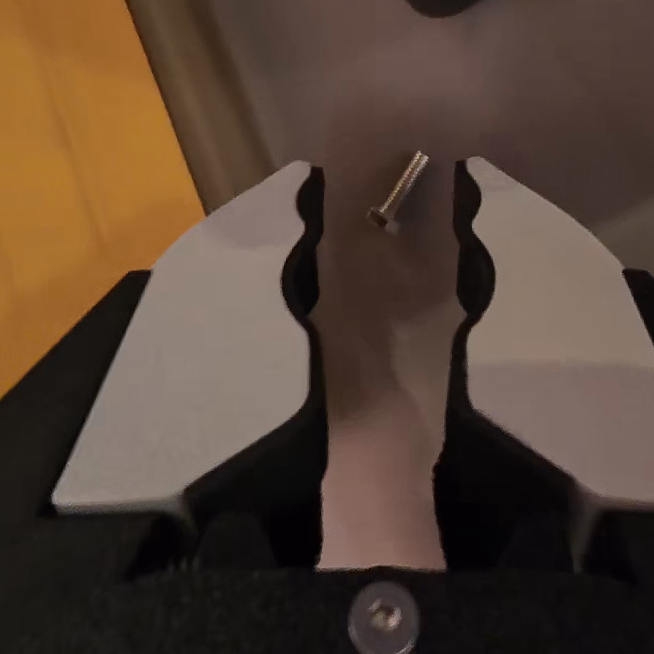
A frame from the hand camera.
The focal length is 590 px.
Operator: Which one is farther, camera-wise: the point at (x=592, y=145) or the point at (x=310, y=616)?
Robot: The point at (x=592, y=145).
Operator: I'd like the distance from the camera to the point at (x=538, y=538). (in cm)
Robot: 6.1 cm.
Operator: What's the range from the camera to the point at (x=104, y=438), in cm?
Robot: 7.5 cm.
